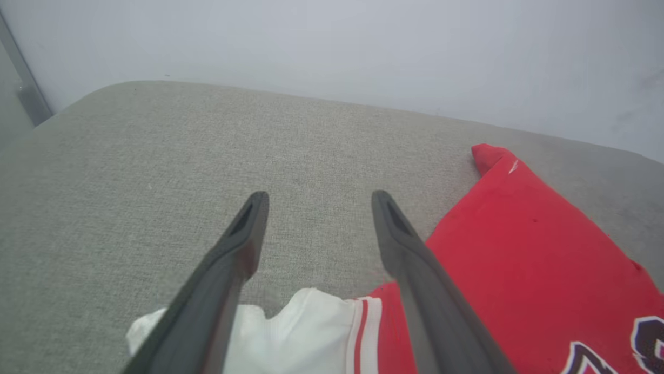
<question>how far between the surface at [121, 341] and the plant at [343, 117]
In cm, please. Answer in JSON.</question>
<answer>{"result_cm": null}</answer>
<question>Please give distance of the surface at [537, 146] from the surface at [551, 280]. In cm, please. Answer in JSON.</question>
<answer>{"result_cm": 29.4}</answer>
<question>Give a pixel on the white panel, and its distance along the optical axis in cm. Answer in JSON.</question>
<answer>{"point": [304, 329], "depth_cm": 15.4}</answer>
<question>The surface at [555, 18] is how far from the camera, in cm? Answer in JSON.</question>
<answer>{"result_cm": 49.4}</answer>
